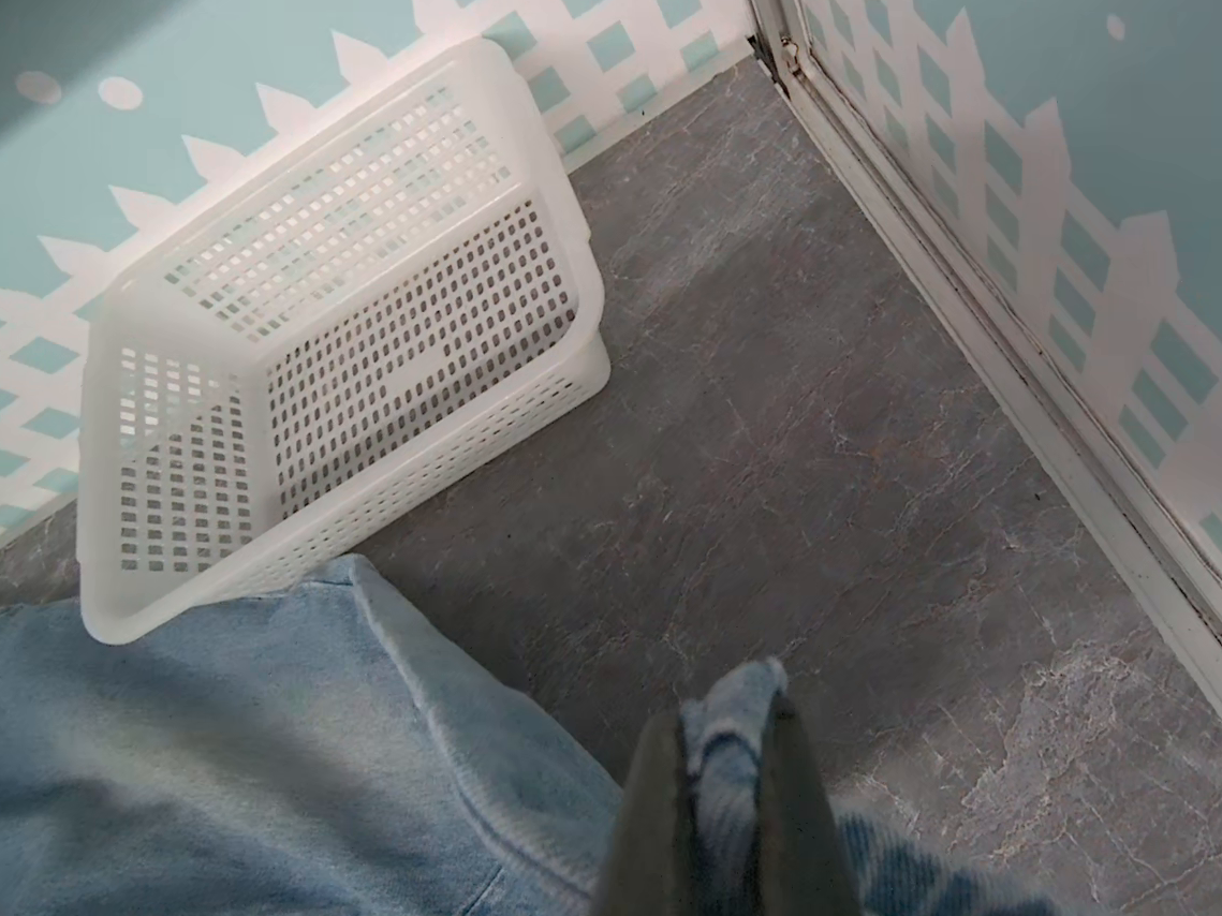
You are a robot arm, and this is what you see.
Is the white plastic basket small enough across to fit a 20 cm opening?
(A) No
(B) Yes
A
